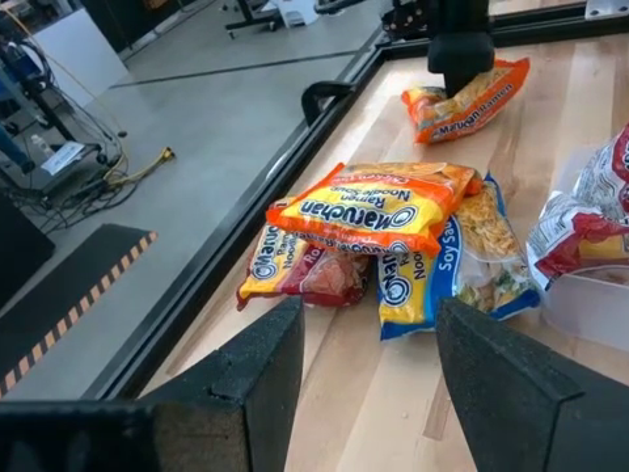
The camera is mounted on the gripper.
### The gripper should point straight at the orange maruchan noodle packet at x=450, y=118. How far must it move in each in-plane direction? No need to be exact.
Right: 112 mm; up: 23 mm

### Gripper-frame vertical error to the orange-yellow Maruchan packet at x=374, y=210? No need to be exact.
Down: 31 mm

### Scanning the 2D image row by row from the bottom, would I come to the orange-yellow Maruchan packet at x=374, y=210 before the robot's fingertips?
No

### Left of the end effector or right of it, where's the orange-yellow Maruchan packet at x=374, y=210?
Right

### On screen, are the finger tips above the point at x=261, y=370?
Yes

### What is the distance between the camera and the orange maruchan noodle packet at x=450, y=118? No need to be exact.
~444 mm

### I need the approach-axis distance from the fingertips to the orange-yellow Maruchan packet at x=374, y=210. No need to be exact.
~204 mm

